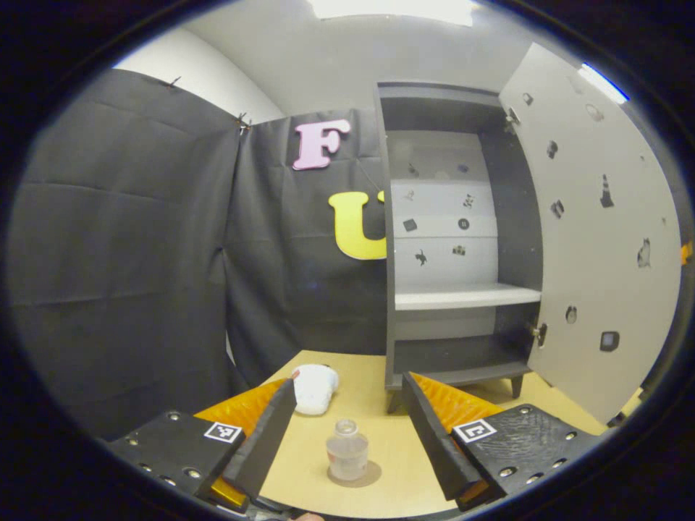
So how far away from us is the dark cabinet at [458, 246] in this picture?
A: 0.347m
B: 0.689m
C: 0.489m
D: 0.971m
B

Can you tell me whether the point at [410, 258] or the point at [378, 236] is closer to the camera?
A: the point at [378, 236]
B: the point at [410, 258]
B

How far does the camera sit from the point at [212, 289]?
A: 0.865m
B: 2.812m
C: 1.282m
D: 1.898m
A

the point at [198, 382] further from lens than the point at [242, 234]
A: No
B: Yes
A

the depth at the point at [452, 243]?
A: 0.972m
B: 0.693m
B

How much distance separates the camera from the point at [443, 163]?
A: 0.697m
B: 0.318m
C: 0.471m
A

Please estimate how far the dark cabinet at [458, 246] lies from the point at [410, 258].
A: 0.170m
B: 0.114m
A

